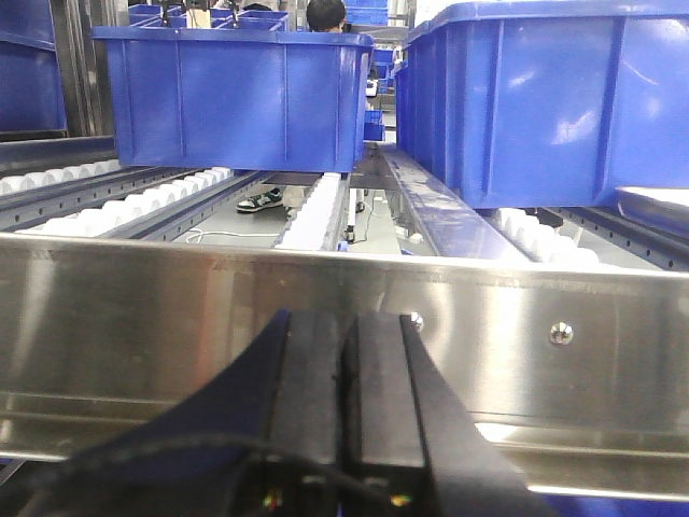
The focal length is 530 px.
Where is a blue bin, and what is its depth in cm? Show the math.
Position in the image: (238, 99)
Edge pixels: (113, 94), (364, 104)
Size in the image = √((364 − 113)² + (104 − 94)²) = 251 px
Actual size ≈ 33.0 cm
Depth = focal length × actual size / size in the image = 530 × 33.0 / 251 = 69.7 cm
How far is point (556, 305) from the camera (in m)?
0.20
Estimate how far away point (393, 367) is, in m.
0.09
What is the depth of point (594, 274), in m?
0.20
